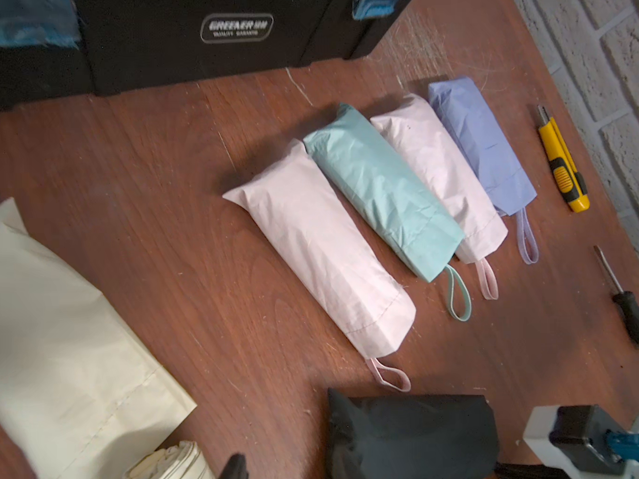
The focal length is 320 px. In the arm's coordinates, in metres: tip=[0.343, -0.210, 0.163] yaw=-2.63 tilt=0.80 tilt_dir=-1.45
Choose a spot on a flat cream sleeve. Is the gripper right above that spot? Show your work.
Flat cream sleeve: at (19, 335)
Spot straight below the gripper: (218, 410)
Offset right in the image ≈ -0.118 m
Offset up in the image ≈ 0.045 m
Image right, in the arm's axes = (cos(yaw), sin(yaw)) = (cos(-2.63), sin(-2.63)) = (-0.872, -0.490)
Image up, in the arm's axes = (-sin(yaw), cos(yaw)) = (0.490, -0.872)
Move = offset right × image right + offset up × image up = -0.118 × (-0.872, -0.490) + 0.045 × (0.490, -0.872) = (0.125, 0.019) m
Goal = tip + move = (0.343, -0.210) + (0.125, 0.019) = (0.468, -0.191) m
Length of the move = √(0.125² + 0.019²) = 0.126 m
Lined up (within 0.02 m)? 0.126 ≥ 0.02, so no
